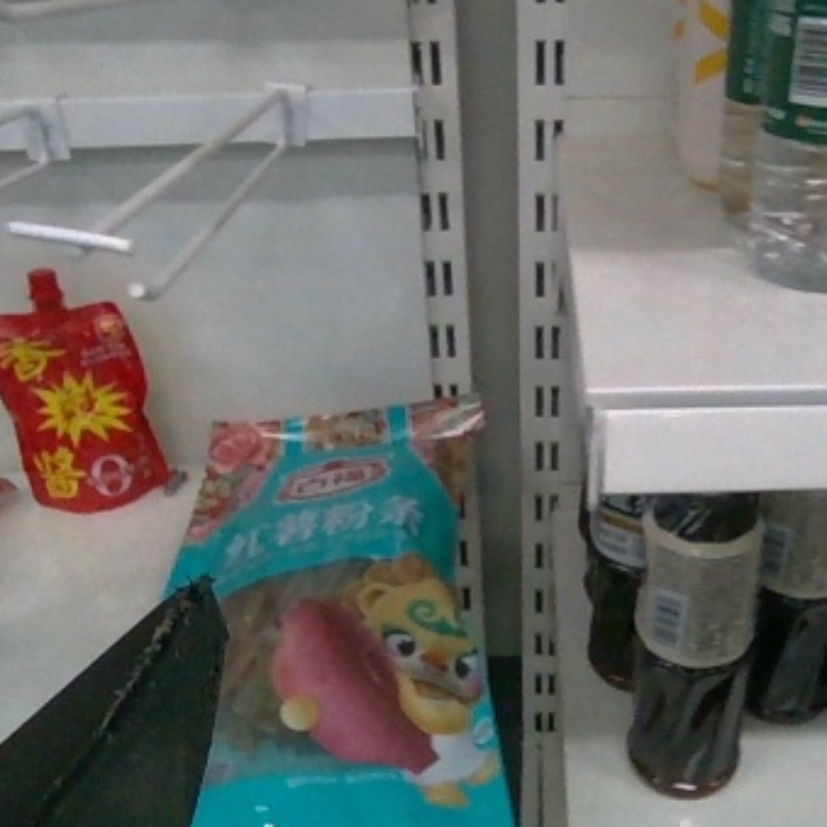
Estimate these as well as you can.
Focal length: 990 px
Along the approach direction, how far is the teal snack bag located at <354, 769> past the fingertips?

around 22.6 cm

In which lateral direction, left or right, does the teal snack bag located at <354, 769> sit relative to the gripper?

left

